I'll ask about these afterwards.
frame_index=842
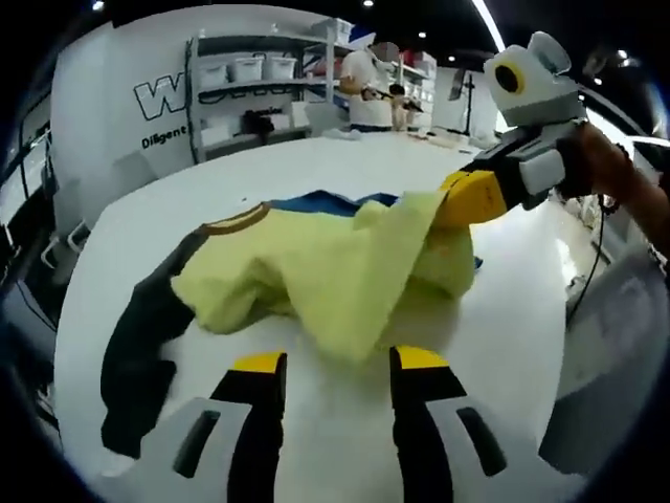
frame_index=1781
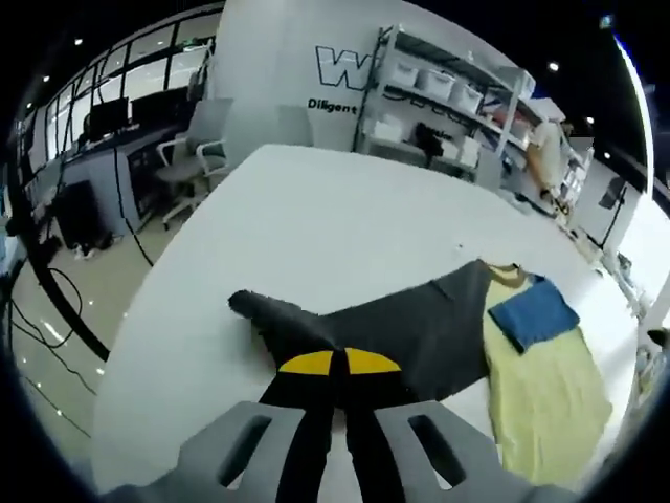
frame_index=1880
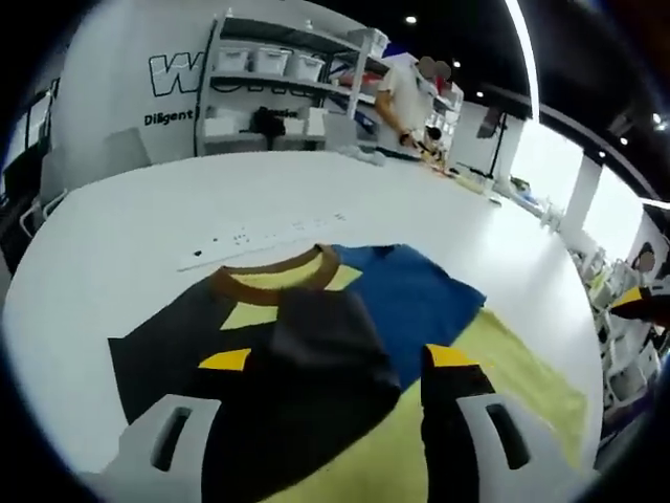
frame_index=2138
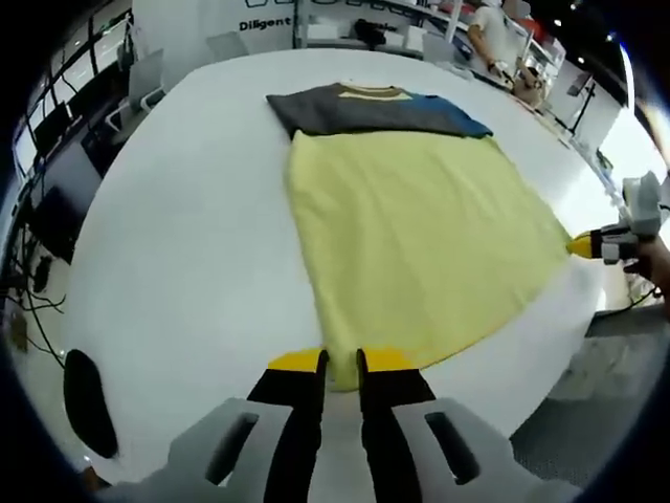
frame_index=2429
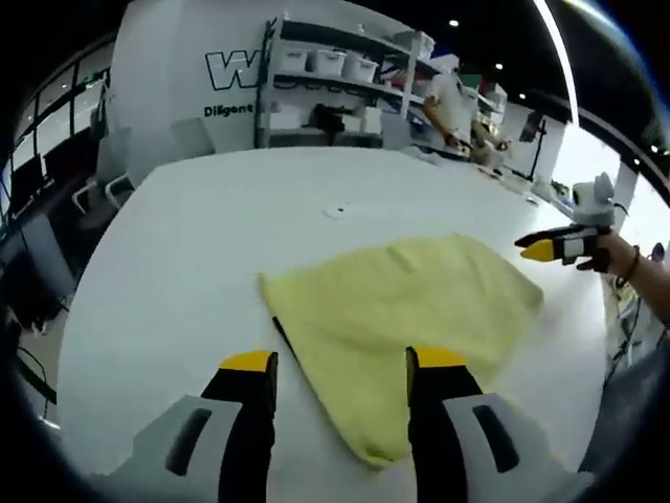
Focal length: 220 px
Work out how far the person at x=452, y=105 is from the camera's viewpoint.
Roughly 1136 millimeters.
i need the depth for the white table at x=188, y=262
Roughly 238 millimeters.
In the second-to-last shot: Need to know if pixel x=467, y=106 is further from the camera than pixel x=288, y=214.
Yes.
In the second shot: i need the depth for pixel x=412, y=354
Roughly 186 millimeters.
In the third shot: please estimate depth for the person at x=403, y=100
Roughly 1110 millimeters.
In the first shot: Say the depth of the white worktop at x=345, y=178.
Roughly 528 millimeters.
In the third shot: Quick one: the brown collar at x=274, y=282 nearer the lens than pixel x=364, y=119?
Yes.
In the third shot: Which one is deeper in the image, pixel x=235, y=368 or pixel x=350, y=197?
Pixel x=350, y=197.
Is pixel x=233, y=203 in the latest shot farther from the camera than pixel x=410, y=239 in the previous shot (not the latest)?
Yes.
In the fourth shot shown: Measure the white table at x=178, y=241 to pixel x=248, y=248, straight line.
Roughly 68 millimeters.
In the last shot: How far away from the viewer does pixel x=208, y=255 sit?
Roughly 256 millimeters.
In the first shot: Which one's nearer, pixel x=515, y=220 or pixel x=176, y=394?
Pixel x=176, y=394.
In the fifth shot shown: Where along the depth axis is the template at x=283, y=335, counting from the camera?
Roughly 185 millimeters.
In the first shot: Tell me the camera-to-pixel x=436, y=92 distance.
Roughly 3686 millimeters.
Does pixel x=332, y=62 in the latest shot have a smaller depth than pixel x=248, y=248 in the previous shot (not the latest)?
No.
